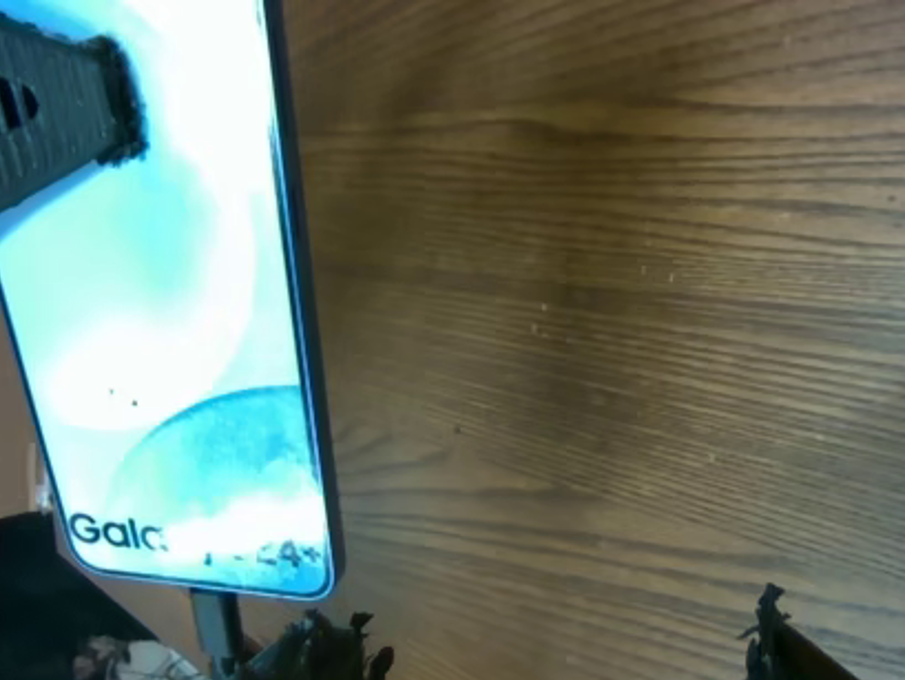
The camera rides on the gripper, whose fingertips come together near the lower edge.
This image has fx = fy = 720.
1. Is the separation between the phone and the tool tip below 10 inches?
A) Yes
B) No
A) Yes
